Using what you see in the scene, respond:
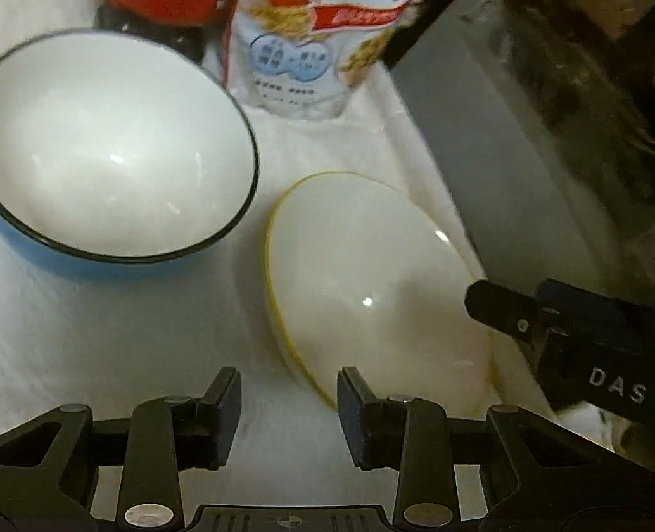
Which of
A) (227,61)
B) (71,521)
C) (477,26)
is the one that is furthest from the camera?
(477,26)

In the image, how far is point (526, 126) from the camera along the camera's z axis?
1.116 ft

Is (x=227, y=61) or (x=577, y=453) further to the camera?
(x=227, y=61)

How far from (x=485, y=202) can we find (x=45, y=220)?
31.1 cm

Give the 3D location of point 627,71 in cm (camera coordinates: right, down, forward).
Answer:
(22.1, -13.9, 27.4)

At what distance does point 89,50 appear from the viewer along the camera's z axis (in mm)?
204

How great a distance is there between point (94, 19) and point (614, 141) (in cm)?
39.9

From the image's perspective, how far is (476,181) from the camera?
37.1cm

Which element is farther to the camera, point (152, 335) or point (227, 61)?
point (227, 61)

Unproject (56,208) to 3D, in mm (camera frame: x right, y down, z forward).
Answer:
(-144, -31, 224)

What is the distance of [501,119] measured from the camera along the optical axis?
0.355m

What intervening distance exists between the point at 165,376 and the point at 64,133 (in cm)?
14.3

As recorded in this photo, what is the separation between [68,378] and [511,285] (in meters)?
0.300

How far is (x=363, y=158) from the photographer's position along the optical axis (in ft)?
1.287

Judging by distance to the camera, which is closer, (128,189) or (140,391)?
(140,391)

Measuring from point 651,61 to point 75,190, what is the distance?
38.9 cm

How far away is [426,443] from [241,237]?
0.736ft

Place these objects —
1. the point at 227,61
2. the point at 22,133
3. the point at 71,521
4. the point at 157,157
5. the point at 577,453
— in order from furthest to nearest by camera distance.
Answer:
the point at 227,61
the point at 157,157
the point at 22,133
the point at 577,453
the point at 71,521

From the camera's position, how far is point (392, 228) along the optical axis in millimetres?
285

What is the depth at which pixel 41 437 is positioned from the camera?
0.076 m

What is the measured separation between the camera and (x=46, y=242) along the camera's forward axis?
0.469ft

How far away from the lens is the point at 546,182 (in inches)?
12.84

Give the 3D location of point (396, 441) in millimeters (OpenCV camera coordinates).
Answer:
(16, 40, 103)
